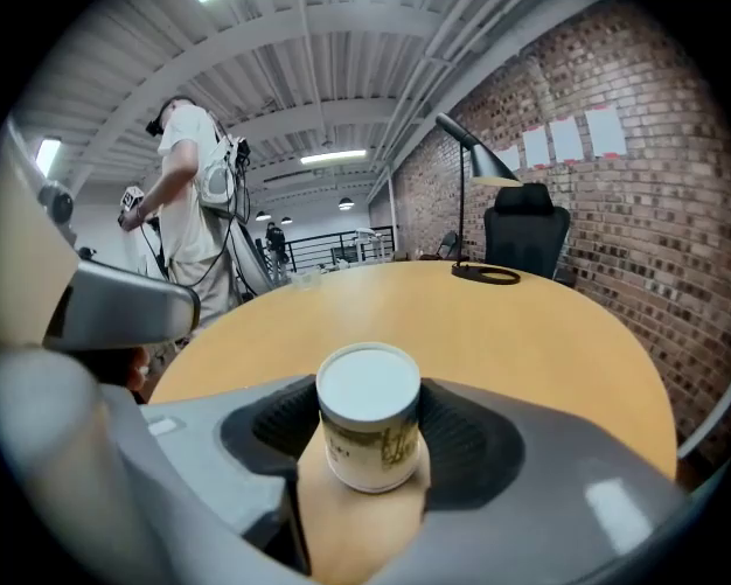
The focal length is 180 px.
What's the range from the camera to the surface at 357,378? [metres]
Approximately 0.085 metres.
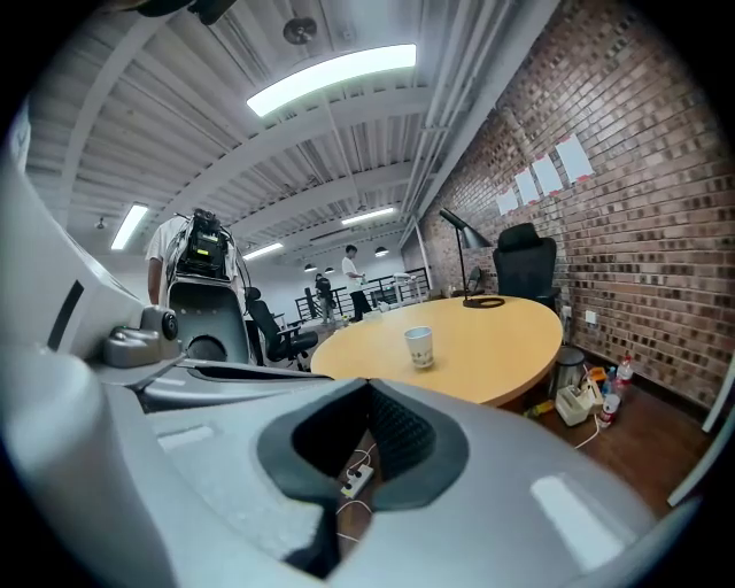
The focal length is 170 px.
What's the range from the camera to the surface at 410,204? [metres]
Approximately 4.073 metres.
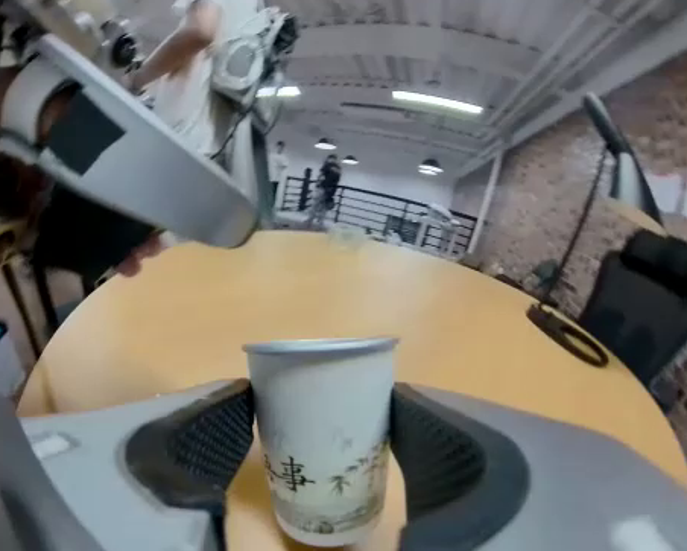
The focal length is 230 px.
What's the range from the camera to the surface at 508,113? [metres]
Approximately 2.617 metres.
